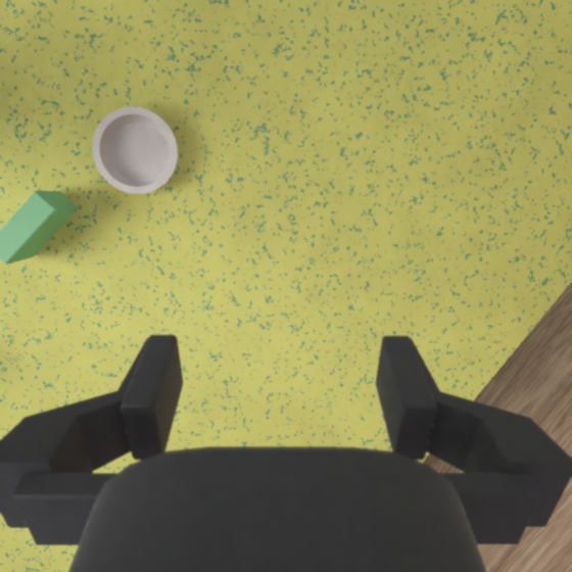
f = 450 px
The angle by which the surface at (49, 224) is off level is 89 deg.
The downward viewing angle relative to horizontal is 78 deg.
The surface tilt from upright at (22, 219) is 90 deg.
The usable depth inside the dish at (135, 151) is 11 millimeters.
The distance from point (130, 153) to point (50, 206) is 66 millimeters.
